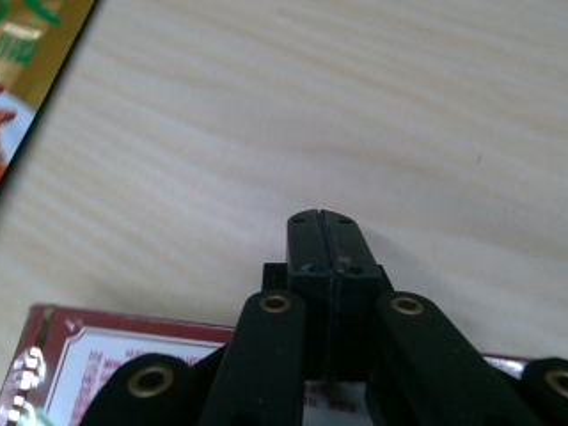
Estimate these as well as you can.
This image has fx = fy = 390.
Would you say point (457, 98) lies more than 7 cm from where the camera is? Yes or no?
yes

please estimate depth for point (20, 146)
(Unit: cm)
14.0 cm or so.

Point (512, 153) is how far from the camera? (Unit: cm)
It's about 13.7 cm away.

